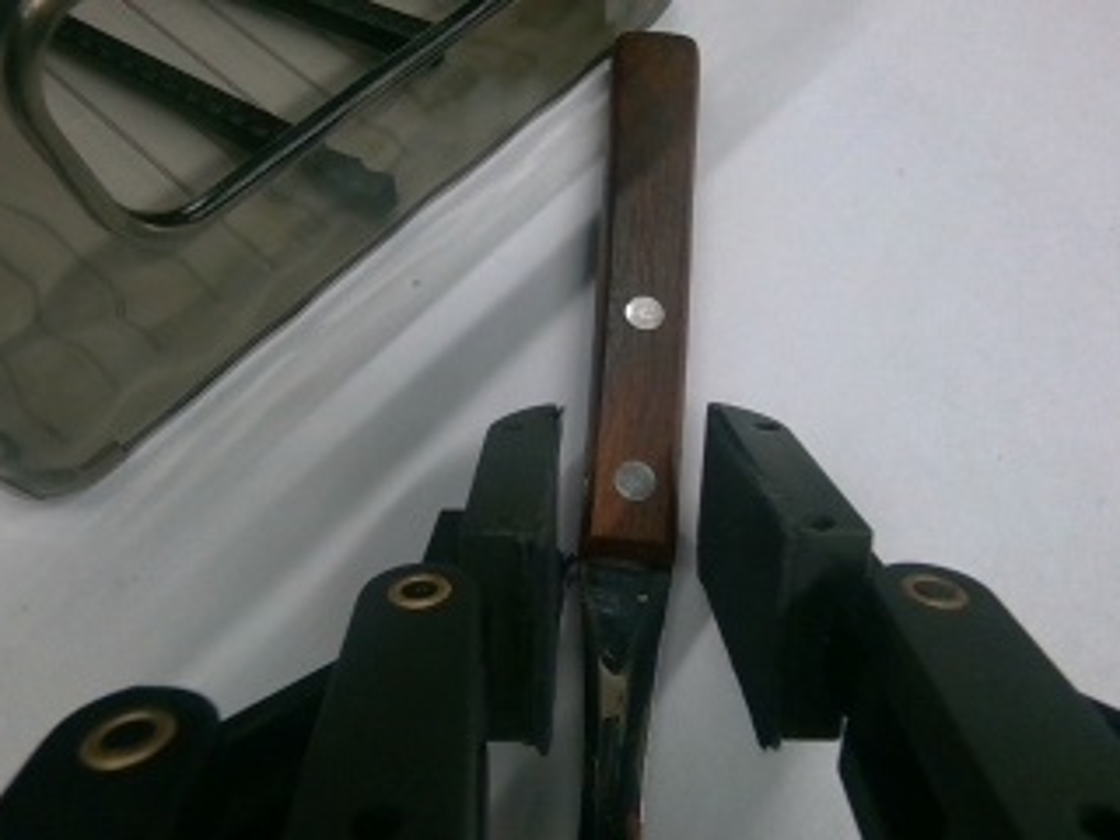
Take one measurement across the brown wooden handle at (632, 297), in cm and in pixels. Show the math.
Physical size ≈ 1.2 cm
Edges: (600, 295), (688, 301)
Apparent size = √((688 − 600)² + (301 − 295)²) = 88 px
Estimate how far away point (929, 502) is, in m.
0.118
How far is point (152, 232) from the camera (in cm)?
9.0
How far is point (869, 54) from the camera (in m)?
0.153
